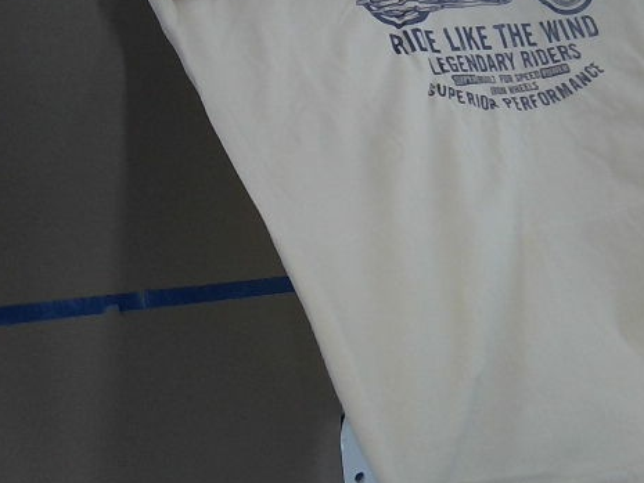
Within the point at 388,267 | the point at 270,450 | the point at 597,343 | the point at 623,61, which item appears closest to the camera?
the point at 388,267

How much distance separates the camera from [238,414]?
361 mm

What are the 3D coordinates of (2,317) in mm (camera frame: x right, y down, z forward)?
(-161, 38, 337)

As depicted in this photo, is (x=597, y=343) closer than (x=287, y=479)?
Yes

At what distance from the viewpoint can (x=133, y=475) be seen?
0.350 m

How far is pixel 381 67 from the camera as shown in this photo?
35.7 centimetres

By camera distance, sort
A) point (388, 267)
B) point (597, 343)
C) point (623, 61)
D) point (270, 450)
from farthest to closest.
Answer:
1. point (623, 61)
2. point (270, 450)
3. point (597, 343)
4. point (388, 267)

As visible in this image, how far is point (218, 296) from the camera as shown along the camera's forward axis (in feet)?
1.173

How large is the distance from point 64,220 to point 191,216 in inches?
2.52

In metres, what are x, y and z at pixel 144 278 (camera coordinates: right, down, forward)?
(-0.094, 0.020, 0.351)

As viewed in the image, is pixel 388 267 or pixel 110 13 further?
pixel 110 13

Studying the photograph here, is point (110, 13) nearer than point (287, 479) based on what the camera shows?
Yes

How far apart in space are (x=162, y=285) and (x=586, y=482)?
23.3cm

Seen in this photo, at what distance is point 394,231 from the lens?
32.4 centimetres

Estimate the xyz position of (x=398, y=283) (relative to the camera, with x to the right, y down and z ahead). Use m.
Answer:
(0.037, 0.020, 0.312)

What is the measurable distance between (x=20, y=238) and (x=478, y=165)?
24.6 cm

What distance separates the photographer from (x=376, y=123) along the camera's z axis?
34.4cm

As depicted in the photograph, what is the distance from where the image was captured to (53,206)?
0.342 m

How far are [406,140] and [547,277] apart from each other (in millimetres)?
108

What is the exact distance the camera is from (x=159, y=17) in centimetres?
34.1

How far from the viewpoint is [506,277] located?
33.7cm

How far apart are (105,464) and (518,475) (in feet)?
0.691

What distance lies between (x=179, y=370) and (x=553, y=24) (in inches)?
12.19
